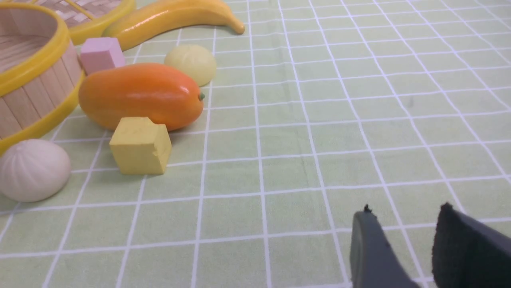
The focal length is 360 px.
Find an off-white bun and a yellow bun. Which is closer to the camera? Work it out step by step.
Off-white bun: pixel (33, 169), depth: about 27.3 cm
Yellow bun: pixel (191, 64), depth: about 37.8 cm
Compare the depths: 27.3 < 37.8
Closer: off-white bun
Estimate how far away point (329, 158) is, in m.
0.308
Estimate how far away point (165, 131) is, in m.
0.309
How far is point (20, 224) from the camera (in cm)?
27.1
